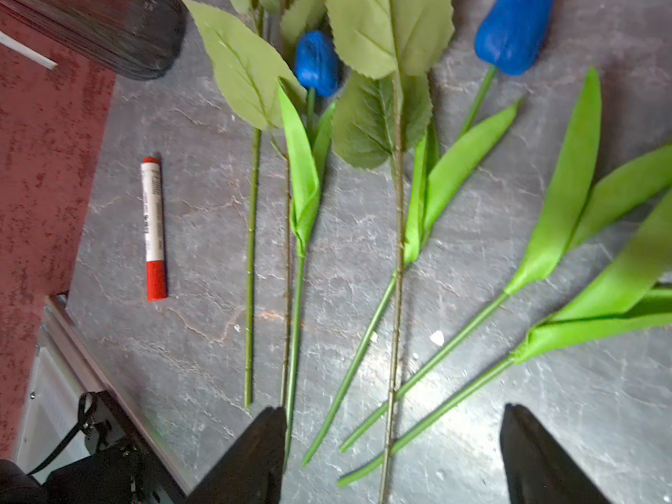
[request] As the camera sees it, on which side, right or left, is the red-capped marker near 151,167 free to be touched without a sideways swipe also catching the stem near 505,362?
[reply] left
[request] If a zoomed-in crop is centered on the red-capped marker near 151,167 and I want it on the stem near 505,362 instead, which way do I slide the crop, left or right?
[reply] right
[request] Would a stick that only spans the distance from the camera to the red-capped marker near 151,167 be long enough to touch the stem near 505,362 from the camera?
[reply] yes
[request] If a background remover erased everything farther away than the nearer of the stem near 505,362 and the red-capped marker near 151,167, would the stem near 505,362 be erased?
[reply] no
